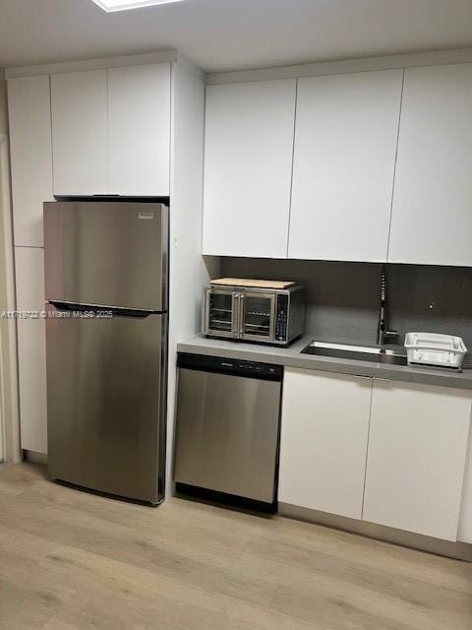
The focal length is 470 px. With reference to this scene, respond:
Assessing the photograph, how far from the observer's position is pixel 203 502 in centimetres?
276

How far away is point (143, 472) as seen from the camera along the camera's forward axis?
2.65 m

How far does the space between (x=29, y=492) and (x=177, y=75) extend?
2528 millimetres

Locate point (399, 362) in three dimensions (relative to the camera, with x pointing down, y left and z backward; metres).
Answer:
(0.26, -0.91, -2.58)

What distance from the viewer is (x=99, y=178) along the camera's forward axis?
8.64ft

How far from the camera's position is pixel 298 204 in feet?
8.57

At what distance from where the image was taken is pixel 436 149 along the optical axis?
7.65 feet

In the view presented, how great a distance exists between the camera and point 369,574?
220 centimetres

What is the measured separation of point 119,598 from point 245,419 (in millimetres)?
1014

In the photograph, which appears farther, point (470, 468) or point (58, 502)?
point (58, 502)

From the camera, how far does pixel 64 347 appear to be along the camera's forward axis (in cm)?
273

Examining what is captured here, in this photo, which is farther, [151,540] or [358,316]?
[358,316]

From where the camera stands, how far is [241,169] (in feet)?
8.84

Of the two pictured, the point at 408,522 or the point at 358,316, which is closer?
the point at 408,522

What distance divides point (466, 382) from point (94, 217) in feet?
6.71

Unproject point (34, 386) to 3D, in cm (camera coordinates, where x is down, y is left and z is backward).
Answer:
(47, 131, -304)

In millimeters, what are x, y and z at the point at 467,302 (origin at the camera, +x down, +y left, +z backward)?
(-69, -1301, -2617)

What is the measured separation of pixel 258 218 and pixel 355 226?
0.56 m

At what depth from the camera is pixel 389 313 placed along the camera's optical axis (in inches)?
110

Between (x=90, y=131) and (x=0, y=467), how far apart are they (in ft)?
7.33

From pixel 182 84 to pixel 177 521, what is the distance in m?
2.36
